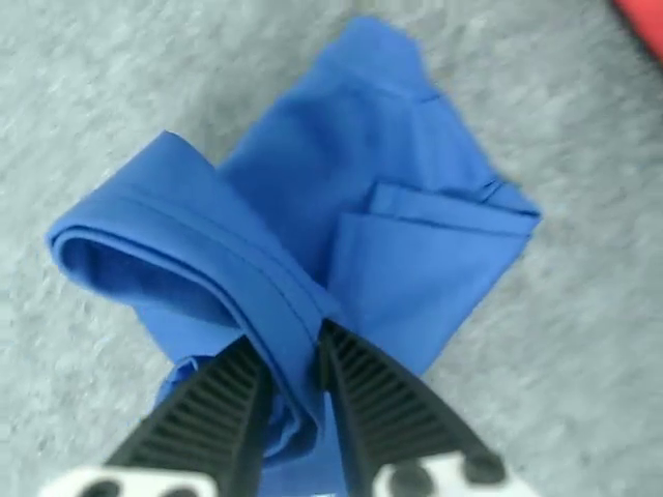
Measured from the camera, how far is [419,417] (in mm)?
91

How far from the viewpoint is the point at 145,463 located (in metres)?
0.079

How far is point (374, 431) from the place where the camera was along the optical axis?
89mm

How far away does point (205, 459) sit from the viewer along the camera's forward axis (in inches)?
3.23

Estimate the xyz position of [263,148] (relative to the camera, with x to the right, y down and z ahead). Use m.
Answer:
(-0.029, -0.044, 0.205)

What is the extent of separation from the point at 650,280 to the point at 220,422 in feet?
0.711

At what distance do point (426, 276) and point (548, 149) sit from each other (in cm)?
9.0

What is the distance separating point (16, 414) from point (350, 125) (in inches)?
9.23

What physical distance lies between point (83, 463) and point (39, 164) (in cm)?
16.1

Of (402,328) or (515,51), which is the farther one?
(515,51)

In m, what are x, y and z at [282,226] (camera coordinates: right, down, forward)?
(-0.021, -0.010, 0.202)

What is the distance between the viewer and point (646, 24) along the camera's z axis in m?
0.200

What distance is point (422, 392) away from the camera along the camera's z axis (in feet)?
0.319

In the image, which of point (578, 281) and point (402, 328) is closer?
point (402, 328)

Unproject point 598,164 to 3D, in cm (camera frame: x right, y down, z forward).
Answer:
(12.8, -4.0, 22.3)

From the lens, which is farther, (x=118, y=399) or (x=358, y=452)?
(x=118, y=399)

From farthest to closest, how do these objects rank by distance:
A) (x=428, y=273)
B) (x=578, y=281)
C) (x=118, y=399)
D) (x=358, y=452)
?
(x=118, y=399) → (x=578, y=281) → (x=428, y=273) → (x=358, y=452)

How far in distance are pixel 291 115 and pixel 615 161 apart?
0.506 ft

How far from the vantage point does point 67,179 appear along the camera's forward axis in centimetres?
25.0

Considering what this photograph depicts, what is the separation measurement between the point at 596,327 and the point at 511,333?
0.039 metres

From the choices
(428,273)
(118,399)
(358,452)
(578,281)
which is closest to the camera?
(358,452)

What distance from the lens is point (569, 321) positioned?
0.738 ft

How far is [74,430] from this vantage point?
0.818ft
